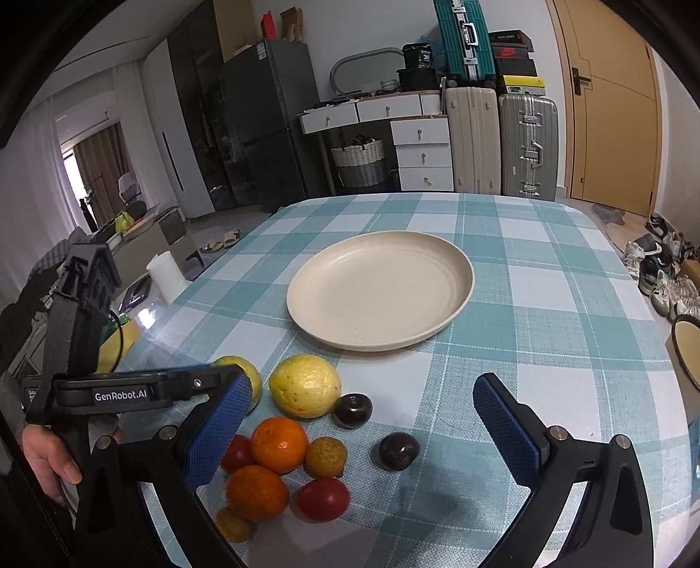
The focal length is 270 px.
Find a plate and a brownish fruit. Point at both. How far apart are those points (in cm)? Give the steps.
Plate: at (383, 290), depth ~ 29.2 cm
Brownish fruit: at (327, 454), depth ~ 14.4 cm
Offset across the image ~ 11.4 cm
Depth offset = 29.2 - 14.4 = 14.8 cm
Distance = sqrt(offset across the image**2 + depth offset**2) = sqrt(11.4**2 + 14.8**2) = 18.7 cm
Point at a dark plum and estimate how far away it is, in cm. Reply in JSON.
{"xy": [353, 409], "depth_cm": 17.3}
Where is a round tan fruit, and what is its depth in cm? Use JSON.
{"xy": [305, 383], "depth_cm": 17.1}
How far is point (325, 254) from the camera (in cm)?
33.9
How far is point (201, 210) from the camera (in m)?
2.569
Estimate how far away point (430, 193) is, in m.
0.519
